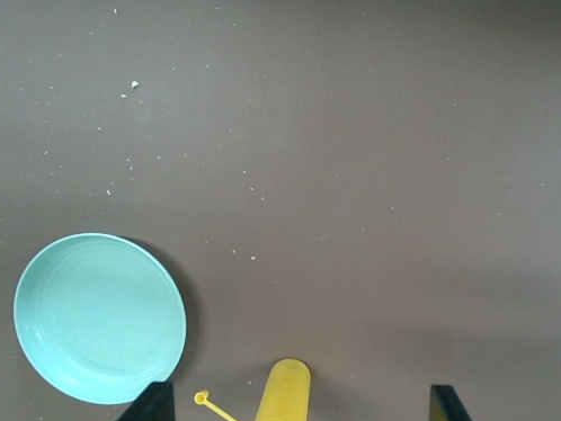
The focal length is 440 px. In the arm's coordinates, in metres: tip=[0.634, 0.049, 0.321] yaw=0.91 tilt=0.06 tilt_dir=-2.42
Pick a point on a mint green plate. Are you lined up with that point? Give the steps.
Mint green plate: pixel (100, 324)
Where the gripper would land: (341, 259)
Gap right in the image ~ -0.282 m
Gap up in the image ~ -0.077 m
Image right, in the arm's axes = (cos(yaw), sin(yaw)) = (cos(0.91), sin(0.91)) = (0.614, 0.790)
Image up, in the arm's axes = (-sin(yaw), cos(yaw)) = (-0.790, 0.614)
Move = gap right * image right + gap up * image up = -0.282 * (0.614, 0.790) + (-0.077) * (-0.790, 0.614) = (-0.112, -0.270) m
Target = tip + move = (0.634, 0.049) + (-0.112, -0.270) = (0.522, -0.221) m
Distance to move = sqrt((-0.112)**2 + (-0.270)**2) = 0.292 m
Lined up (within 0.02 m)? 0.292 >= 0.02, so no
